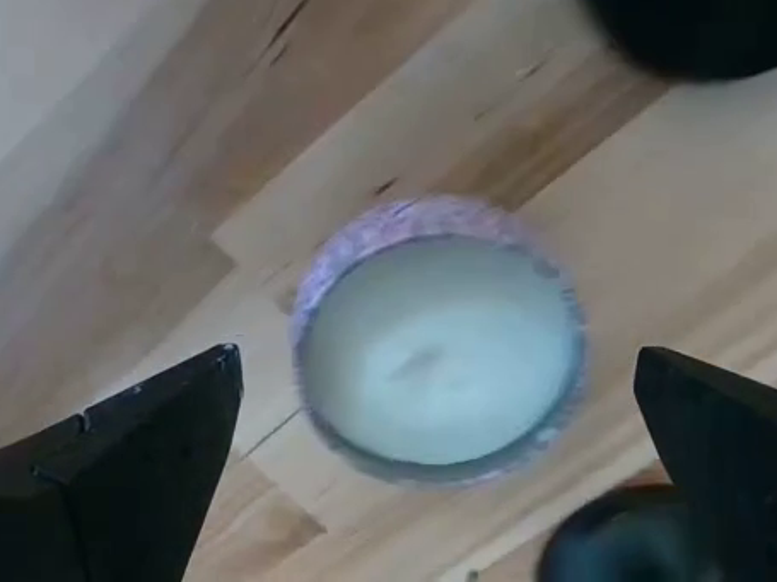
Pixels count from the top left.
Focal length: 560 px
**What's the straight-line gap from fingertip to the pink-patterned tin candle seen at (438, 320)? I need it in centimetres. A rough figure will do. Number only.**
1

